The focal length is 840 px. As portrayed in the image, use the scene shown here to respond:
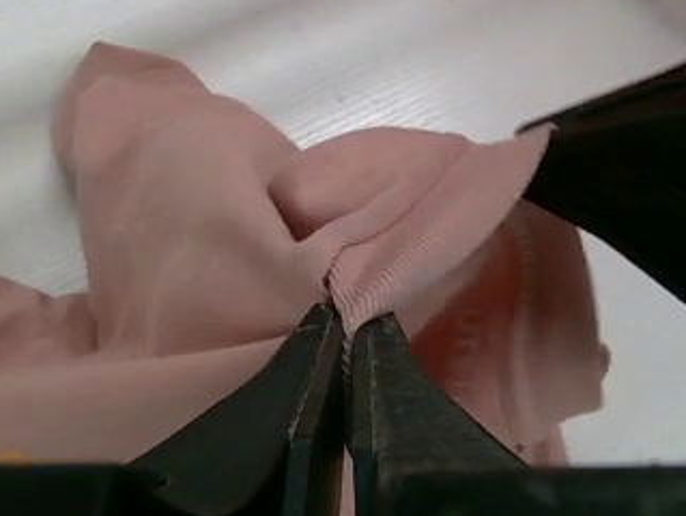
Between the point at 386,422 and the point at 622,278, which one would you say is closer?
the point at 386,422

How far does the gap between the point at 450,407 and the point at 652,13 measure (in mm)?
418

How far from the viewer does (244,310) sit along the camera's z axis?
0.188 m

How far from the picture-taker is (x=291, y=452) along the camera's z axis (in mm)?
84

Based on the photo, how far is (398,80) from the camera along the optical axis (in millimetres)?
415

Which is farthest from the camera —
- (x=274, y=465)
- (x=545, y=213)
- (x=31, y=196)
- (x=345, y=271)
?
(x=31, y=196)

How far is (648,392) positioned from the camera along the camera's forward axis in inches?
15.19

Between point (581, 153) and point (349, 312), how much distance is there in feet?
0.248

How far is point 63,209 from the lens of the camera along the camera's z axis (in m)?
0.372

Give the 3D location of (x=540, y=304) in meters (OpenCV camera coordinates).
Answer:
(0.051, 0.012, 0.214)

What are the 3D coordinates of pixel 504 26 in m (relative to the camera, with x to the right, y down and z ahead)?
(0.085, -0.121, 0.433)

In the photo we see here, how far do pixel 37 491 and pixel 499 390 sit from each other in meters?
0.195

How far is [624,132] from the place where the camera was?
0.173m

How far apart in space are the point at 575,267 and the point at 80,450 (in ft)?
0.453

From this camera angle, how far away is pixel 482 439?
87 mm

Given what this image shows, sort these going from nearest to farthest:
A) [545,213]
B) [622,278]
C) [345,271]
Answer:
[345,271]
[545,213]
[622,278]

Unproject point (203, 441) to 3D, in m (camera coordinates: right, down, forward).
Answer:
(-0.014, 0.019, 0.087)

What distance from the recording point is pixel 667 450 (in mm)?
379

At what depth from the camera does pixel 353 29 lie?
16.53 inches

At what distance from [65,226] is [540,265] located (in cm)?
23.3

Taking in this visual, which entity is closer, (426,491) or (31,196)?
(426,491)

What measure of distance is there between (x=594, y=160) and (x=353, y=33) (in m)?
0.259

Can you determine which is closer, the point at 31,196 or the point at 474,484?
the point at 474,484
